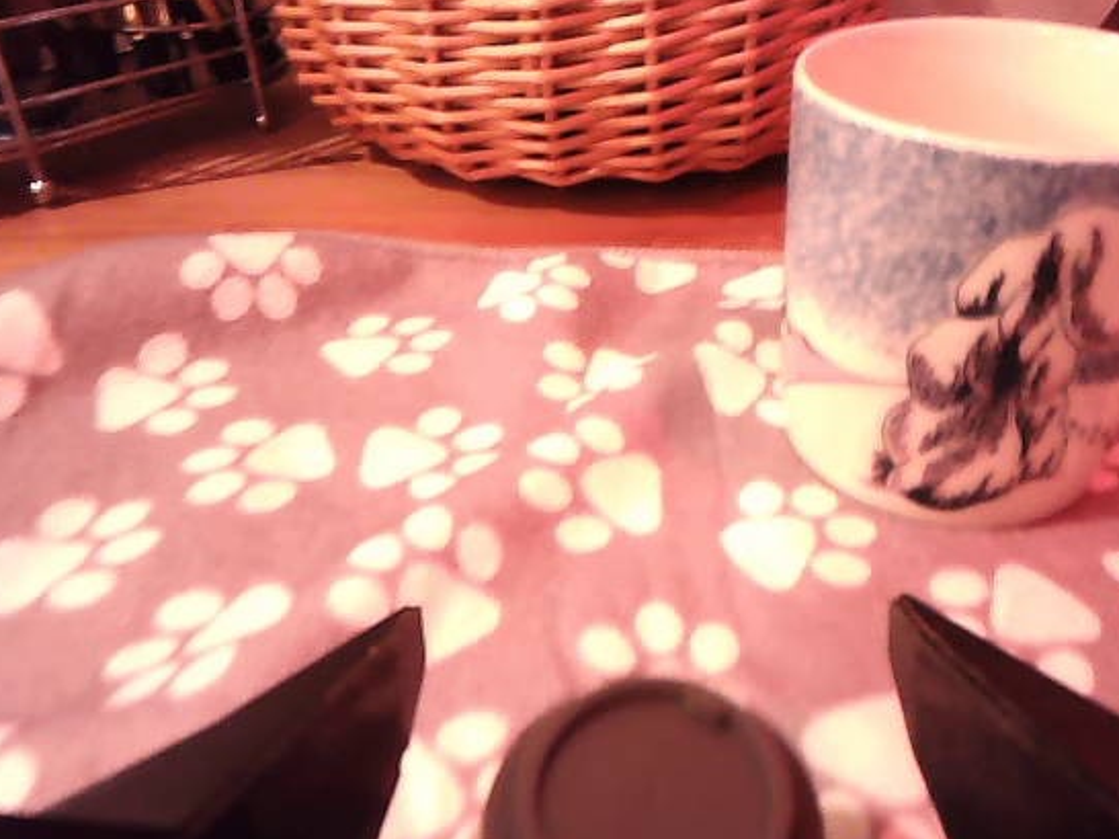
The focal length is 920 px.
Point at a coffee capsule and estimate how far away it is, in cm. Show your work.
Position in the image: (652, 803)
Edges: (492, 792), (814, 792)
Size in pixels = 814 - 492 = 322 px
Actual size ~ 3.4 cm
Depth = focal length * actual size / size in pixels = 920 * 3.4 / 322 = 9.7 cm
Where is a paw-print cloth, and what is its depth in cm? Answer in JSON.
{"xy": [361, 460], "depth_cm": 20.6}
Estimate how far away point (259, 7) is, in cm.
36.0
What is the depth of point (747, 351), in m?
0.235
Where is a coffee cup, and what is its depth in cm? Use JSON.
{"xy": [1011, 251], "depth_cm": 15.0}
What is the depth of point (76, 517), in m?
0.191
